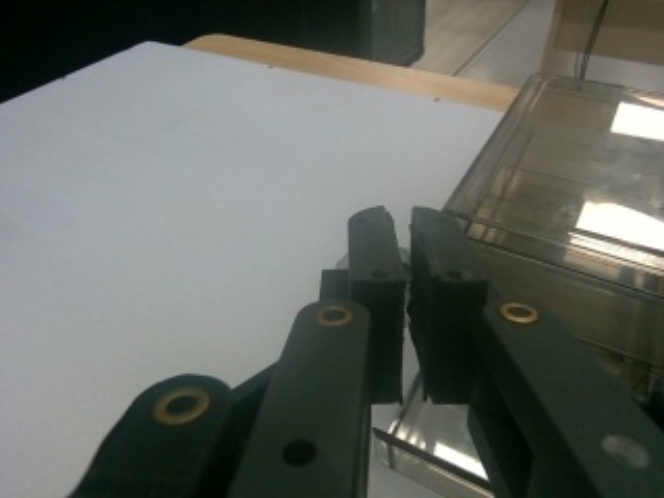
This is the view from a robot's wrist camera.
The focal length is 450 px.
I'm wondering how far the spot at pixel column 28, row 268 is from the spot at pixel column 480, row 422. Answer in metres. 0.316 metres
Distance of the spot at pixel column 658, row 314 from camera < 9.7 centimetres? no
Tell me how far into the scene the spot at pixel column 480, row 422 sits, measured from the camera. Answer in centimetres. 7.6 centimetres
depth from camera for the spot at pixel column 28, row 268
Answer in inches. 11.9 inches
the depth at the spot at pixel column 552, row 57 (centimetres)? 133.0 centimetres
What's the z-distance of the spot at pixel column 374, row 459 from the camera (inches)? 7.7 inches
